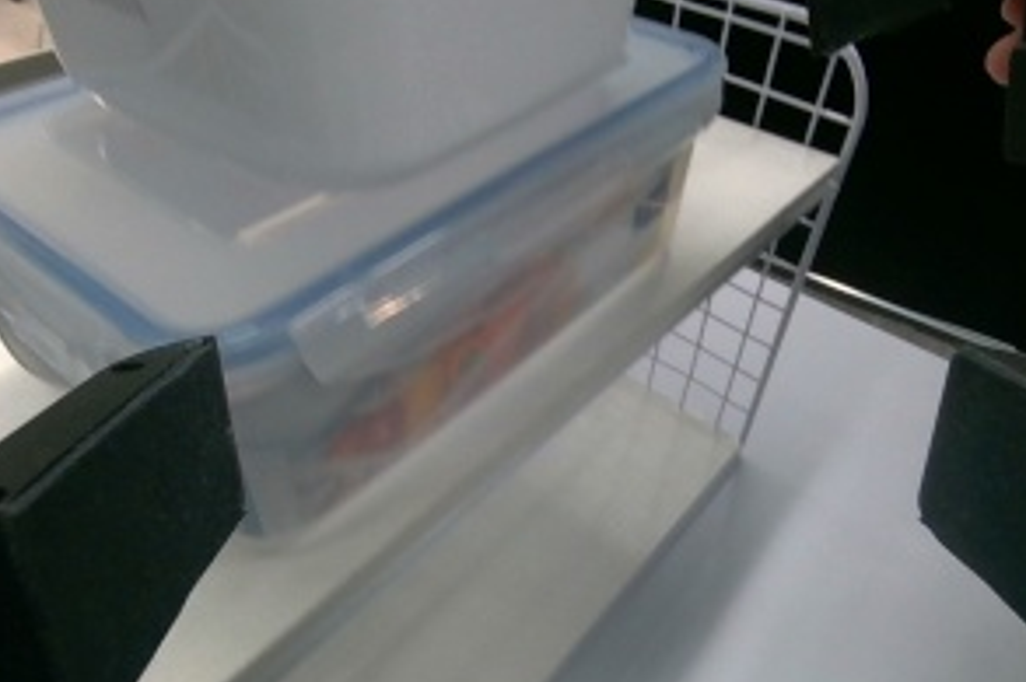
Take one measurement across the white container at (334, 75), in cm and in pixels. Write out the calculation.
Actual size ≈ 12.6 cm
Opposite edges: (75, 76), (590, 76)
Size in the image = 590 - 75 = 515 px
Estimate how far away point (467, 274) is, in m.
0.164
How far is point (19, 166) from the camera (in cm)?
16.3
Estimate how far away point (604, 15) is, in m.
0.194
